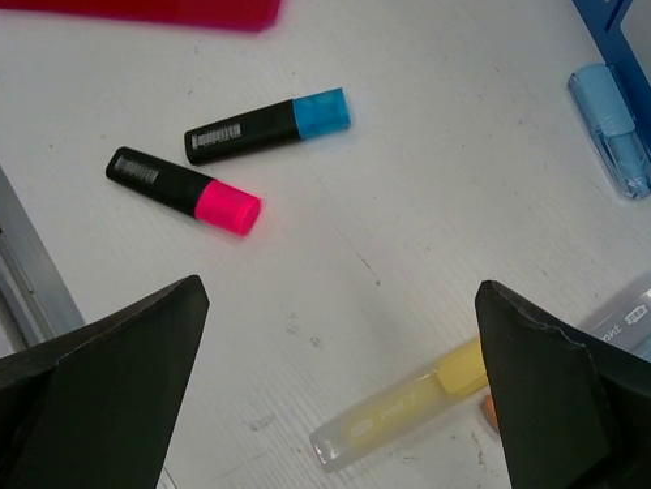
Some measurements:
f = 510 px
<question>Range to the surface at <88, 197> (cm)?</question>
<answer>34.3</answer>
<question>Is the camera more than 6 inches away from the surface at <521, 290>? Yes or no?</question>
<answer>Yes.</answer>
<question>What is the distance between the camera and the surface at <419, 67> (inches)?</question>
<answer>12.7</answer>
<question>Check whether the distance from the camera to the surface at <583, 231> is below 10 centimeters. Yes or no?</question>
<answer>No.</answer>
